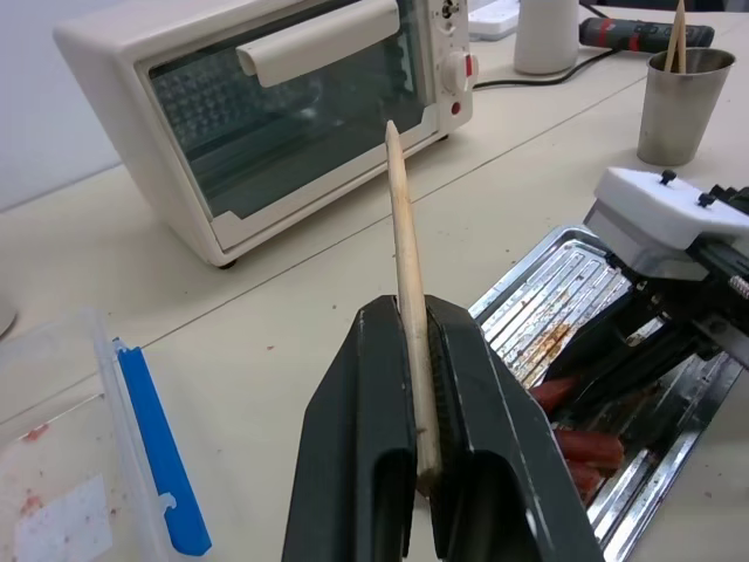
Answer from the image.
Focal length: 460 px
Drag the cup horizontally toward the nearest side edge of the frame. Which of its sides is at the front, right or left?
Right.
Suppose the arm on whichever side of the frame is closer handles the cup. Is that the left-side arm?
No.
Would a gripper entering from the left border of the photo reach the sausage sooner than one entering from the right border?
No.
